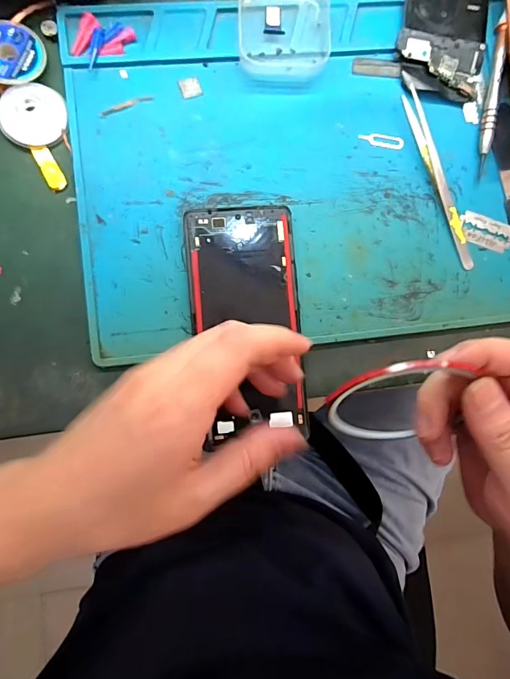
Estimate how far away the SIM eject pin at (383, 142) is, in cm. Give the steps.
Edges: (357, 137), (404, 144)
Actual size across the line of sight ≈ 3.4 cm
Apparent size = √((404 - 357)² + (144 - 137)²) = 48 px
Focal length ≈ 410 px
Depth = focal length · actual size / apparent size = 410 · 3.4 / 48 = 29.0 cm
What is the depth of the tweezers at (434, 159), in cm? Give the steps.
Edges: (401, 73), (468, 271)
Actual size across the line of sight ≈ 15.1 cm
Apparent size = √((468 - 401)² + (271 - 73)²) = 209 px
Depth = focal length · actual size / apparent size = 410 · 15.1 / 209 = 29.6 cm
